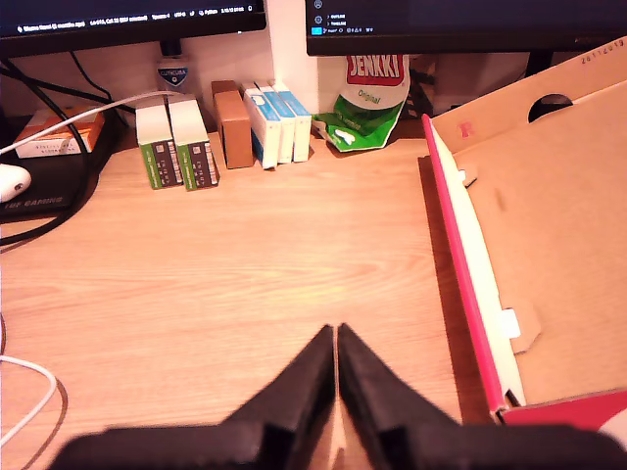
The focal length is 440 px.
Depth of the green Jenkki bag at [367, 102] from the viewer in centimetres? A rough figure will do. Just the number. 55
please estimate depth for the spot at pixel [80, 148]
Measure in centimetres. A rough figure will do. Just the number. 47
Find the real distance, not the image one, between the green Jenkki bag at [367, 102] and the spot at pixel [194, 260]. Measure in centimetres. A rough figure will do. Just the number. 31
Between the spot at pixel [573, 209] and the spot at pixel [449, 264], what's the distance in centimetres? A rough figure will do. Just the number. 9
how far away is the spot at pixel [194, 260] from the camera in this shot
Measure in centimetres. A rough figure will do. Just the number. 36
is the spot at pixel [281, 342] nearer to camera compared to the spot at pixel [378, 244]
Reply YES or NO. YES.
